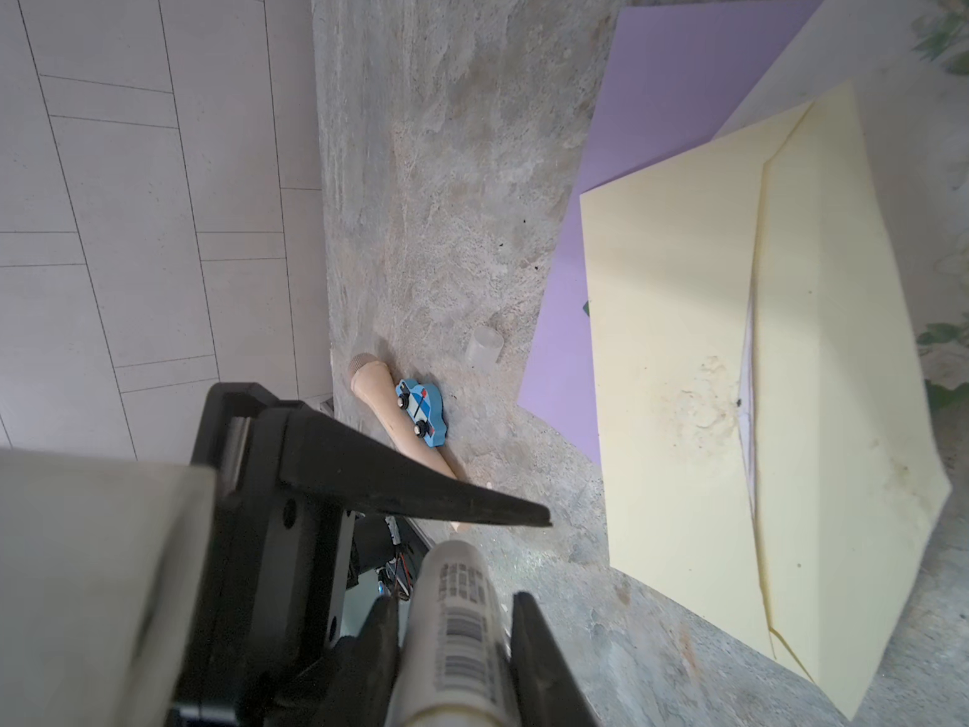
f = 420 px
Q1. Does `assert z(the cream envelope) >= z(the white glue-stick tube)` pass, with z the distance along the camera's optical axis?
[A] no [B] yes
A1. [B]

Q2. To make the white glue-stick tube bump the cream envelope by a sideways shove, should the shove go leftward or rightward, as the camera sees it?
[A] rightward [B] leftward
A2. [A]

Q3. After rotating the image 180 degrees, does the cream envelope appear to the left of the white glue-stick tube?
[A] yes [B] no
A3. [A]

